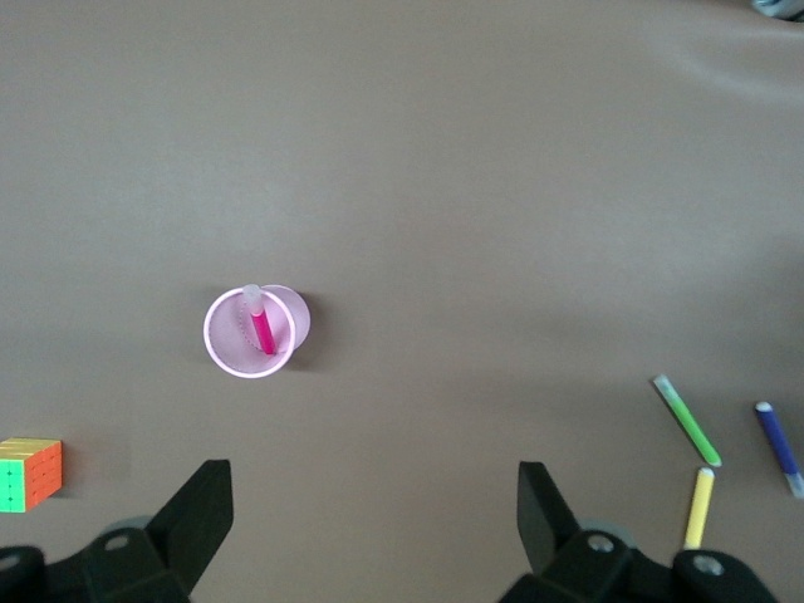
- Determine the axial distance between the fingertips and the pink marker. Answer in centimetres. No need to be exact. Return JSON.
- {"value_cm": 30}
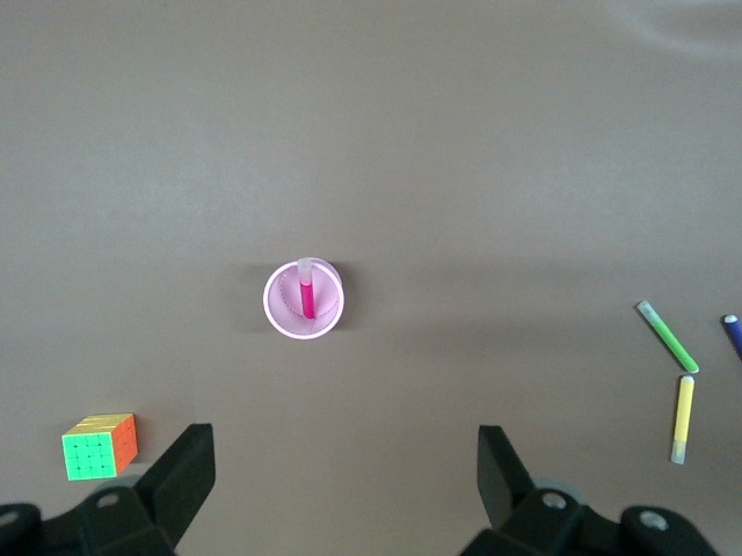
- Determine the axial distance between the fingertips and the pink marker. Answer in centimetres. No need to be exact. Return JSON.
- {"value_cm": 33}
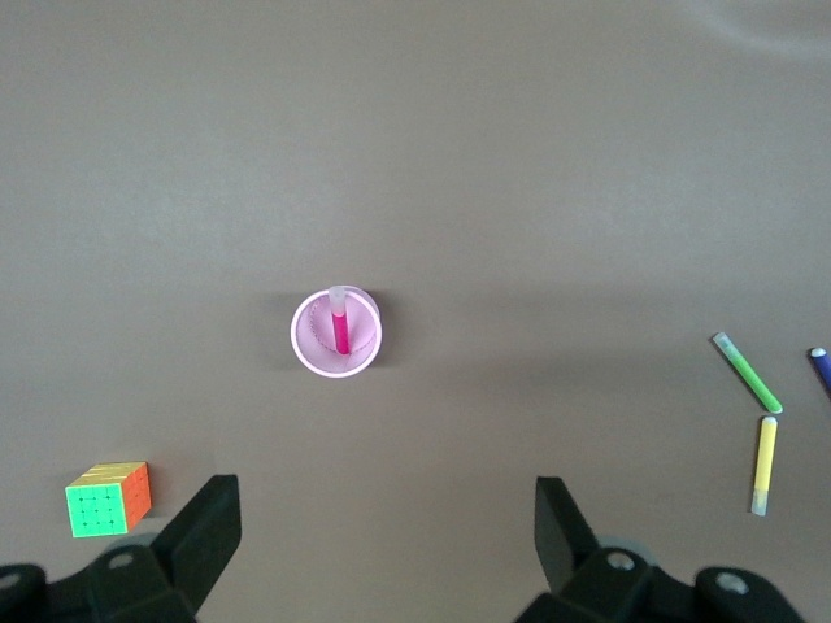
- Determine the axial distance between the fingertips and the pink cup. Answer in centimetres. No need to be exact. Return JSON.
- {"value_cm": 41}
